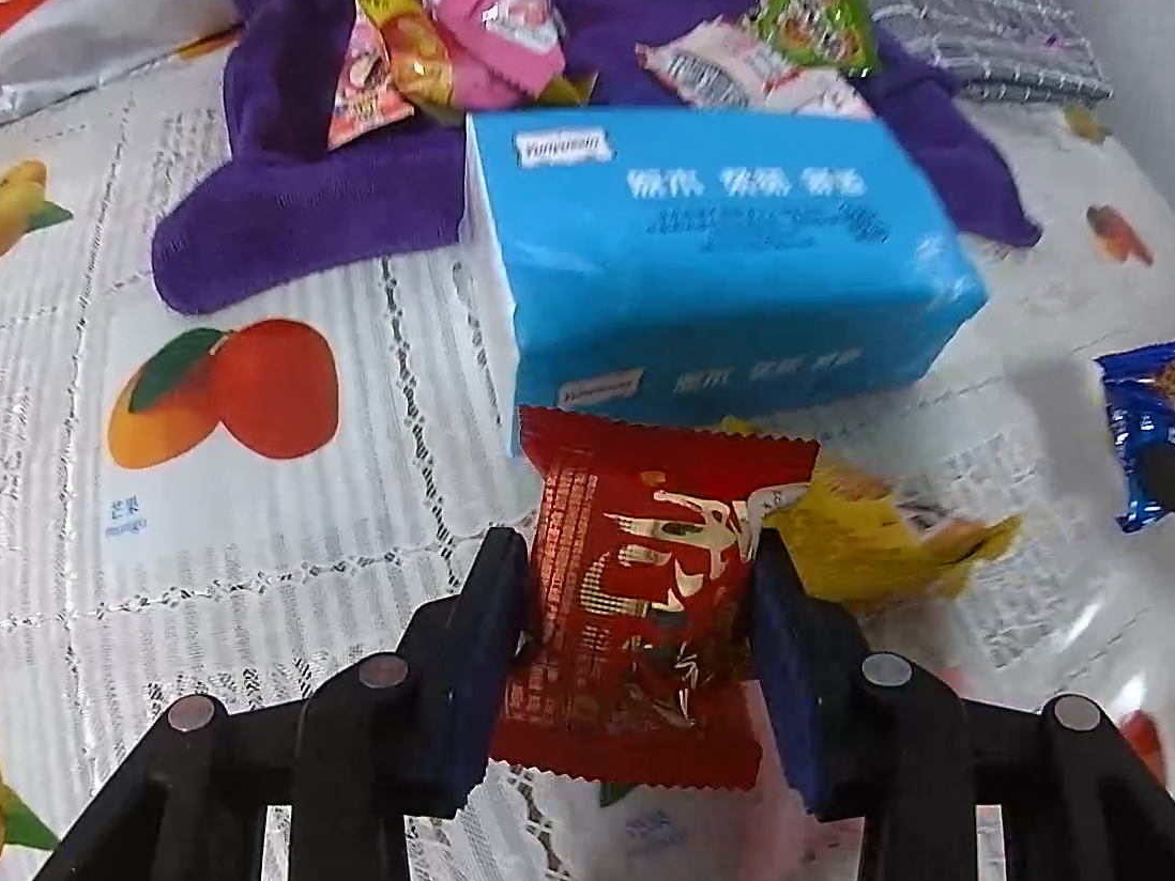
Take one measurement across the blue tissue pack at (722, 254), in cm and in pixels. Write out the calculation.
Physical size ≈ 9.6 cm
Opposite edges: (707, 111), (739, 414)
Size in the image = sqrt((739 - 707)^2 + (414 - 111)^2) = 305 px
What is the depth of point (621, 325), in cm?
15.3
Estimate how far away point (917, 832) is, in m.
0.05
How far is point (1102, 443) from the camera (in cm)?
24.0
